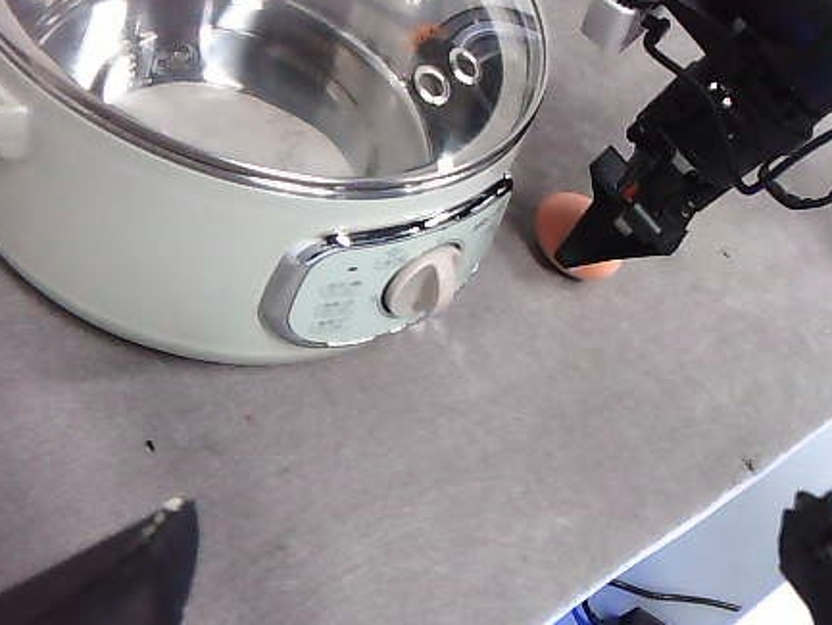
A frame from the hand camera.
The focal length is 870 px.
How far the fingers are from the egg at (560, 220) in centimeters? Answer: 40.0 centimetres.
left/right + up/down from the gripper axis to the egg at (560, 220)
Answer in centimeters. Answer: Right 3.9 centimetres and down 3.8 centimetres.
